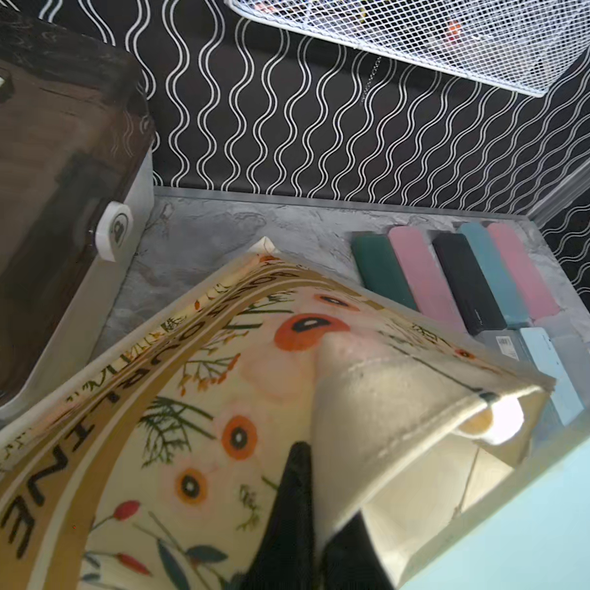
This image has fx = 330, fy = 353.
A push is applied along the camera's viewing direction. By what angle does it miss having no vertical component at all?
57°.

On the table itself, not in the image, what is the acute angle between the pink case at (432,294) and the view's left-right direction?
75°.

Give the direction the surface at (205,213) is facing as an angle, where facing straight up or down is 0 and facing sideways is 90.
0°.

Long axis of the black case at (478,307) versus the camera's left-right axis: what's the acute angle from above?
78°.

